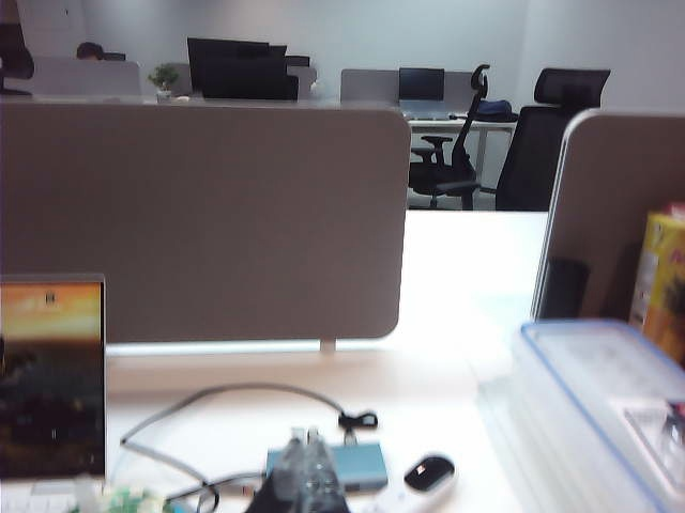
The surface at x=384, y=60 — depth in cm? It's roughly 451.4 cm from the lens.
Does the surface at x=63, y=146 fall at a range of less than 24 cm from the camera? No.
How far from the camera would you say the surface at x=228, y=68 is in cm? It's roughly 207.8 cm from the lens.
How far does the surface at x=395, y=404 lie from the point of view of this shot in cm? The surface at x=395, y=404 sits about 61.1 cm away.
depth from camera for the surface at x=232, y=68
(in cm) Its depth is about 207.9 cm.
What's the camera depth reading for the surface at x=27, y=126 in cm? Maybe 56.4 cm.
